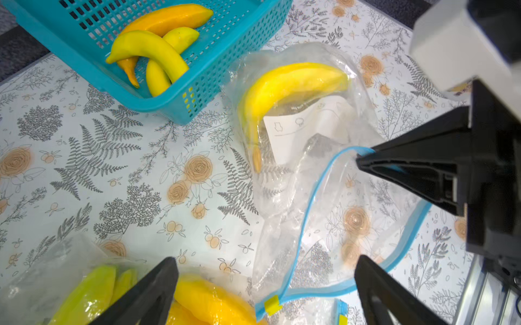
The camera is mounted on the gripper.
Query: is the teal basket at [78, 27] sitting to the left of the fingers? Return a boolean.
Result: true
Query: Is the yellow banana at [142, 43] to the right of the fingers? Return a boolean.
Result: false
